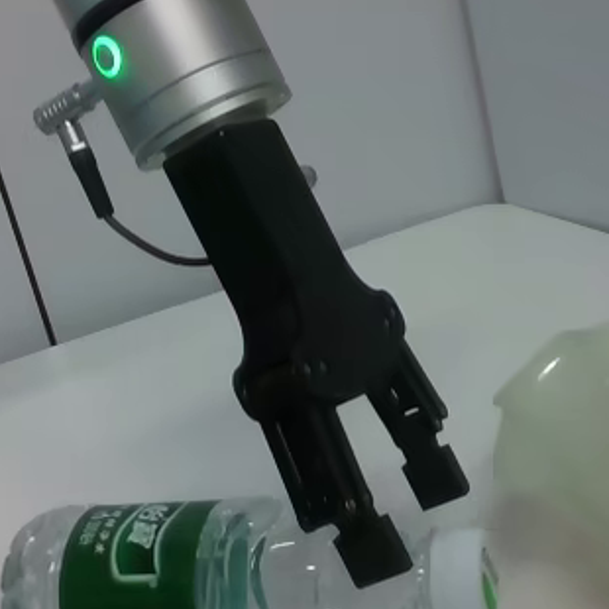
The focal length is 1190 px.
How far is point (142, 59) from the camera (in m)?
0.35
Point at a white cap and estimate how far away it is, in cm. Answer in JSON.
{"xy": [464, 580], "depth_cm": 40.5}
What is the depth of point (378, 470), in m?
0.55
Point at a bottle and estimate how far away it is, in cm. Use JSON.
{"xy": [201, 584], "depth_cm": 40.1}
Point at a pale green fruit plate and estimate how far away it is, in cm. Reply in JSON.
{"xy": [586, 411], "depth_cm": 49.2}
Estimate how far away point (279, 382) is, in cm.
35.4
